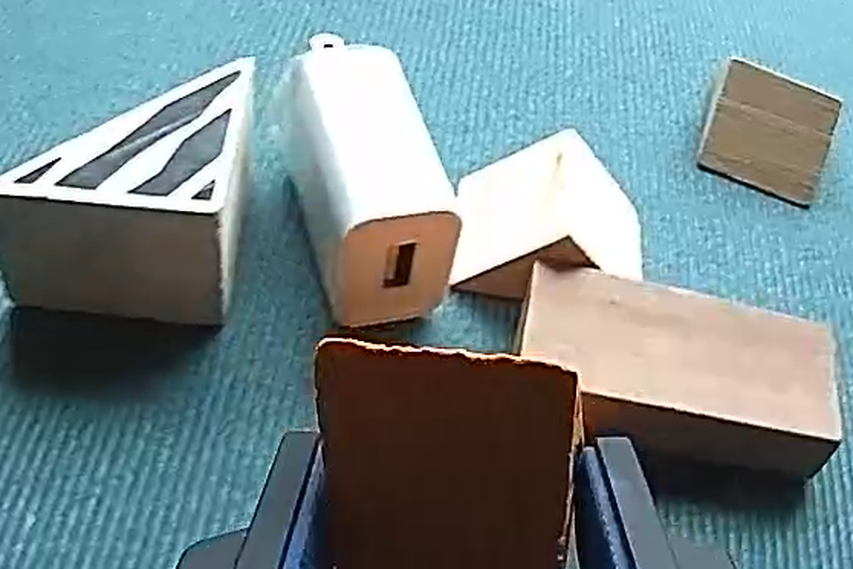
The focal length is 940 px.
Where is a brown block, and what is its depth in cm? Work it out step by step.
Location: (444, 451)
Opposite edges: (324, 470), (571, 494)
Apparent size = √((571 - 324)² + (494 - 470)²) = 248 px
True size ≈ 2.9 cm
Distance = focal length · true size / apparent size = 940 · 2.9 / 248 = 11.0 cm
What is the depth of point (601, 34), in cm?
24.6
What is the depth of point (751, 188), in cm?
21.2
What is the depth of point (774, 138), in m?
0.21
